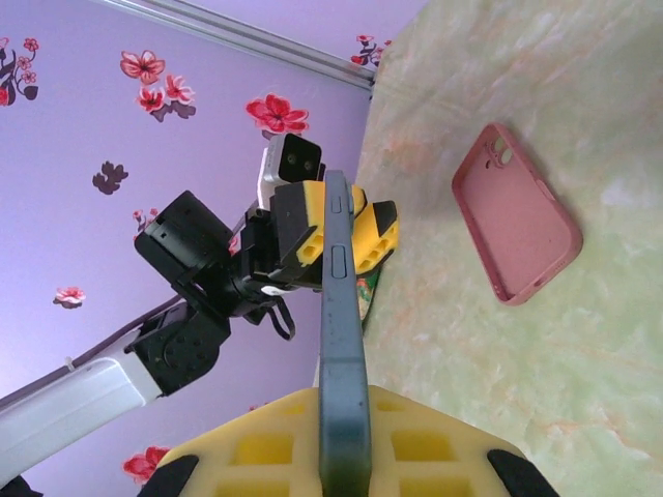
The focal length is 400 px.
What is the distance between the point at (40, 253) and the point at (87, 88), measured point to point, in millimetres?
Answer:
282mm.
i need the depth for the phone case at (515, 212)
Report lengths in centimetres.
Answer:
30.9cm.
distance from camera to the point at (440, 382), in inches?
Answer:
14.0in.
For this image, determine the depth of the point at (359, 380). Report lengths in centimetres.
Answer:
7.1cm.
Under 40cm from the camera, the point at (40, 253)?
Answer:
No.
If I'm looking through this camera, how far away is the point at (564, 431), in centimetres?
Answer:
23.4cm.
